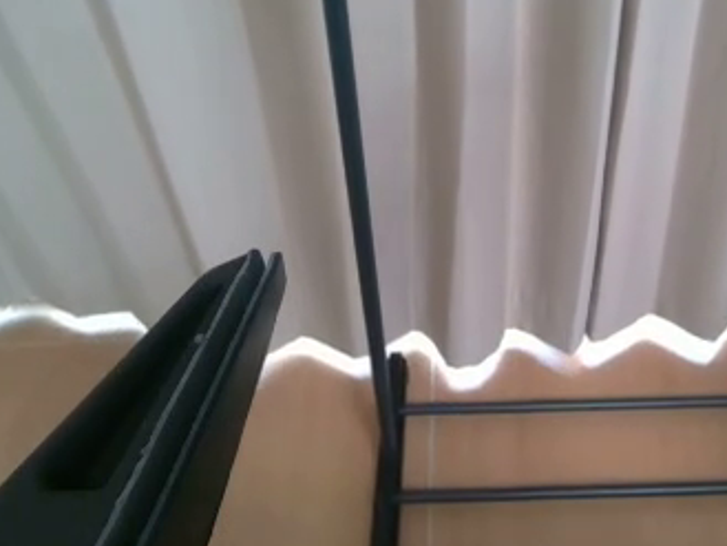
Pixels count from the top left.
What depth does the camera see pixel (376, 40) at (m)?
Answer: 0.933 m.
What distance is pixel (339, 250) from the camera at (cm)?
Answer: 114.7 cm.
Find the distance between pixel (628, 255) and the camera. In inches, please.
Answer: 43.6 in.
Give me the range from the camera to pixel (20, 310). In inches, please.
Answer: 55.1 in.
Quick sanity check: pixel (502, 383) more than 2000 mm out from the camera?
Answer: No.
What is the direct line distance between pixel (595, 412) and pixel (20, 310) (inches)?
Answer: 40.0 in.
